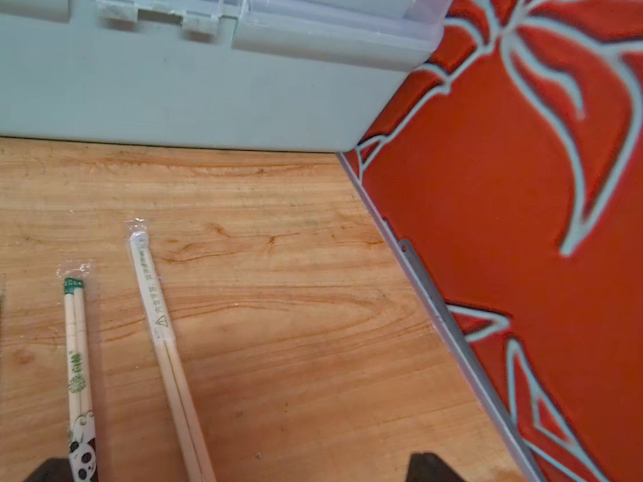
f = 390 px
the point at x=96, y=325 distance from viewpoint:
18.8 centimeters
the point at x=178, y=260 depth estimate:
23.6 centimeters
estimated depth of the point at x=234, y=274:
24.9 centimeters
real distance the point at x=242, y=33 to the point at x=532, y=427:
33.0 centimeters
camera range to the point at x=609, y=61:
28.0 centimeters
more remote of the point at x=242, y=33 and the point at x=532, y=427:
The point at x=532, y=427
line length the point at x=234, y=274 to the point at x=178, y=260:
3.8 centimeters
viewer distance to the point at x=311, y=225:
31.0 centimeters
